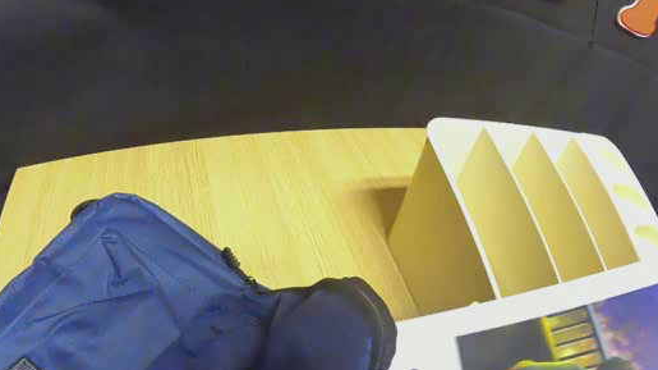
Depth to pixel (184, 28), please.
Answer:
43.5 cm.
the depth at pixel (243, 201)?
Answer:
52.5 cm.
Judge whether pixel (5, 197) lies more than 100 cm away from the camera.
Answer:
No.
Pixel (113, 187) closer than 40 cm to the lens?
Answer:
No.
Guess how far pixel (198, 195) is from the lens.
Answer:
52.0 cm.
